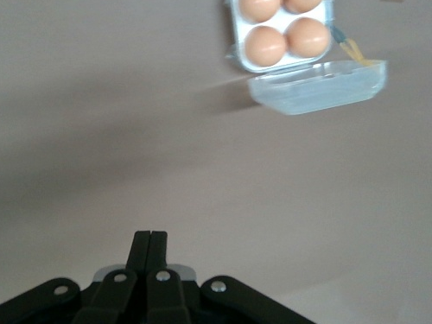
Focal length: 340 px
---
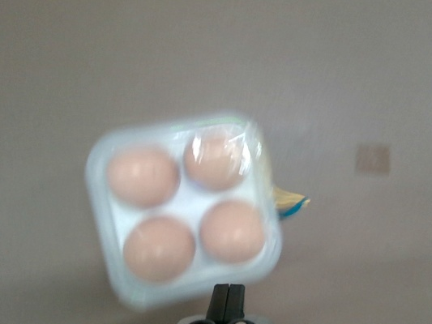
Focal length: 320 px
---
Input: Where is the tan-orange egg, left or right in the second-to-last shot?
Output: right
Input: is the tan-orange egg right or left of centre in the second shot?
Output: left
